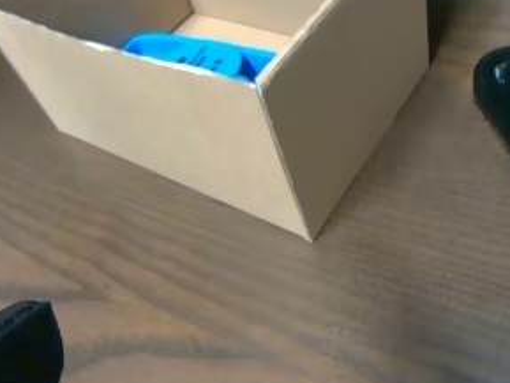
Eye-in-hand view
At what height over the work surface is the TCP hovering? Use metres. ~0.135 m
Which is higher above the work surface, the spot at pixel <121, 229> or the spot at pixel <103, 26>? The spot at pixel <103, 26>
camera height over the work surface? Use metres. ~0.226 m
